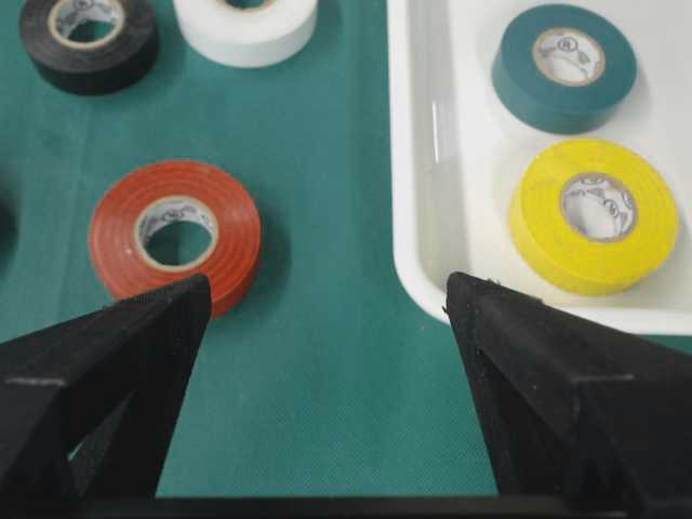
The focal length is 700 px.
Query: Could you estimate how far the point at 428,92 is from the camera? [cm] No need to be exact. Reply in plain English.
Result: The point at 428,92 is at a depth of 35 centimeters.
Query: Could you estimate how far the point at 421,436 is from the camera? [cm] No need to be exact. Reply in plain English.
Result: The point at 421,436 is at a depth of 29 centimeters.
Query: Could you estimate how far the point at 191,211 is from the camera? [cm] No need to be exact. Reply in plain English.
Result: The point at 191,211 is at a depth of 31 centimeters.
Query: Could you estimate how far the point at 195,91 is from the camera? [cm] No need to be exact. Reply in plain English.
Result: The point at 195,91 is at a depth of 35 centimeters.
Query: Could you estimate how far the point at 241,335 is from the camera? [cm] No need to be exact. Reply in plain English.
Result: The point at 241,335 is at a depth of 30 centimeters.
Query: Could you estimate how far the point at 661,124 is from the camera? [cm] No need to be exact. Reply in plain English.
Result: The point at 661,124 is at a depth of 36 centimeters.
